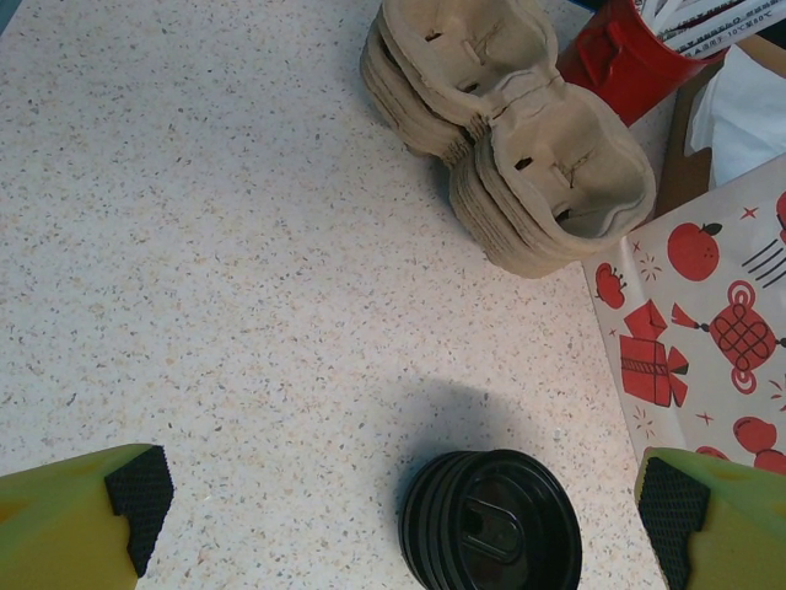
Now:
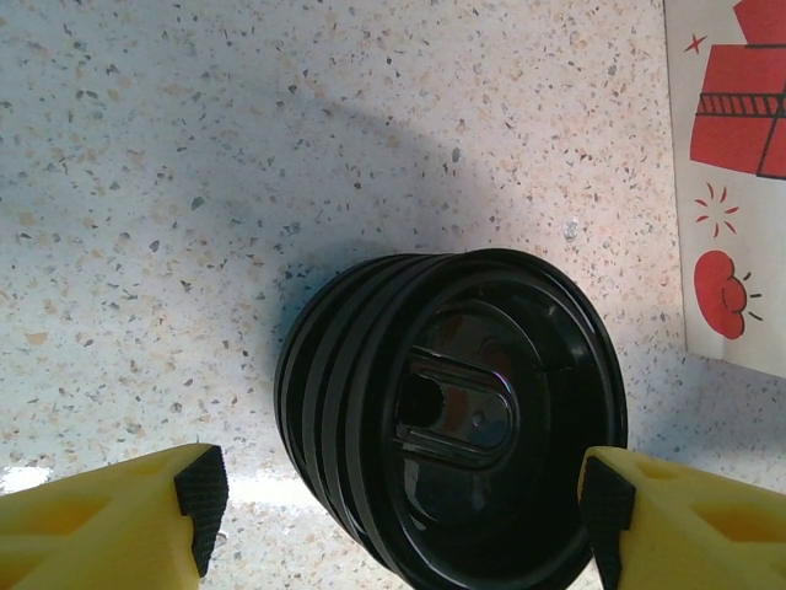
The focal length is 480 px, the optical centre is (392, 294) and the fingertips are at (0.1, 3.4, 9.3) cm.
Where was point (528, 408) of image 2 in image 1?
[529, 533]
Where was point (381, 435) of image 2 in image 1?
[454, 534]
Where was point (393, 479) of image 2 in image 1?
[463, 558]
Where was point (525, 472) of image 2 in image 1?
[530, 570]
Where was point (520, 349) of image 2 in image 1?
[523, 501]
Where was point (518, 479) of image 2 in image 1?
[527, 574]
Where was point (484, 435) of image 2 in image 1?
[505, 544]
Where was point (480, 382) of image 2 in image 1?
[502, 517]
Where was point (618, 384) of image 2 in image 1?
[575, 526]
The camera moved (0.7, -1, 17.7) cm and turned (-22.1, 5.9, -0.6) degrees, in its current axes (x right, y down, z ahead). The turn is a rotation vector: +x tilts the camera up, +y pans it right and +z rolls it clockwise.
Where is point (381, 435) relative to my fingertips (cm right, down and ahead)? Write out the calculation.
Match in image 1: (454, 534)
Lens distortion: small
With the camera's turn undone = (454, 534) rotated by (22.1, -5.9, 0.6) degrees = (399, 331)
Parallax in y = 331 - 435 = -104 px
Pixels from centre = 331 - 294 = 37 px
Depth = (focal length * move down - pixels from centre * move ahead) / parallax = (480 * (-1) - 37 * 17.7) / (-104) = (-480 - 654.9) / (-104) = -1134.9 / (-104) = 10.9 cm
Right of the camera = (x - centre x) * depth / focal length = (381 - 392) * 10.9 / 480 = -0.2 cm
Down from the camera = (y - centre y) * depth / focal length = (435 - 294) * 10.9 / 480 = 3.2 cm
Offset = (right, down, depth) - fingertips = (-0.2, 3.2, 10.9) - (0.1, 3.4, 9.3) = (-0.3, -0.2, 1.6) cm
Between the fingers? no
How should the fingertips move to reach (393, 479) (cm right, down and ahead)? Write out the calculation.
Match in image 1: (463, 558)
Lens distortion: small
With the camera's turn undone = (463, 558) rotated by (22.1, -5.9, 0.6) degrees = (406, 349)
Parallax in y = 349 - 479 = -130 px
Pixels from centre = 349 - 294 = 55 px
Depth = (focal length * move down - pixels from centre * move ahead) / parallax = (480 * (-1) - 55 * 17.7) / (-130) = (-480 - 973.5) / (-130) = -1453.5 / (-130) = 11.2 cm
Right of the camera = (x - centre x) * depth / focal length = (393 - 392) * 11.2 / 480 = 0.0 cm
Down from the camera = (y - centre y) * depth / focal length = (479 - 294) * 11.2 / 480 = 4.3 cm
Offset = (right, down, depth) - fingertips = (0.0, 4.3, 11.2) - (0.1, 3.4, 9.3) = (-0.1, 0.9, 1.9) cm
Between the fingers? maybe
